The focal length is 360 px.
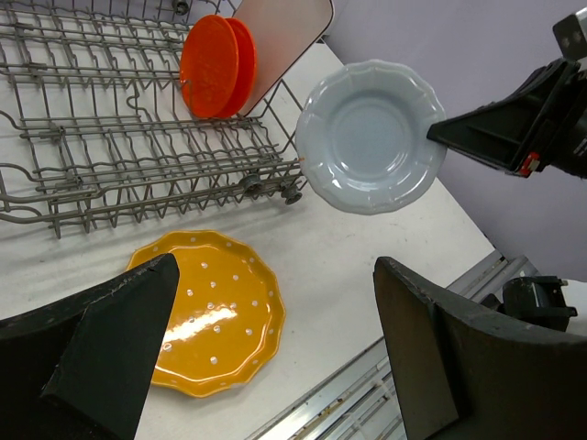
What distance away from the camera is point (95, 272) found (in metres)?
0.398

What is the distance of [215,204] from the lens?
20.39 inches

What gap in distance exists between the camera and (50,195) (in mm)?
326

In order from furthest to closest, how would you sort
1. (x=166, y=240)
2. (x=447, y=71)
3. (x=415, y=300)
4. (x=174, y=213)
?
(x=447, y=71) → (x=174, y=213) → (x=166, y=240) → (x=415, y=300)

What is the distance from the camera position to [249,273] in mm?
468

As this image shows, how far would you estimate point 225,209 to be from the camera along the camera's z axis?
1.707 feet

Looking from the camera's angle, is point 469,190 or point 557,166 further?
point 469,190

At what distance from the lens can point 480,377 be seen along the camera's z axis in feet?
0.219

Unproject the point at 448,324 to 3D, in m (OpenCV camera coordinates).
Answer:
(0.037, 0.023, 0.081)

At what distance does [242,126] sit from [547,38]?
1.892ft

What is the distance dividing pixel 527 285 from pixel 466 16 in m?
0.562

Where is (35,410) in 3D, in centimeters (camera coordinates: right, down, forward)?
(-4.9, 3.6, 6.9)

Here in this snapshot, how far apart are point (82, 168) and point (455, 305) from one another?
0.477m

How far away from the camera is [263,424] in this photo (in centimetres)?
38.9

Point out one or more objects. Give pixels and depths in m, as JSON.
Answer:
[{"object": "pale grey round plate", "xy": [370, 136], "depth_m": 0.362}]

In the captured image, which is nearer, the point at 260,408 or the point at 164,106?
the point at 260,408

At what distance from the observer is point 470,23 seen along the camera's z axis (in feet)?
2.395
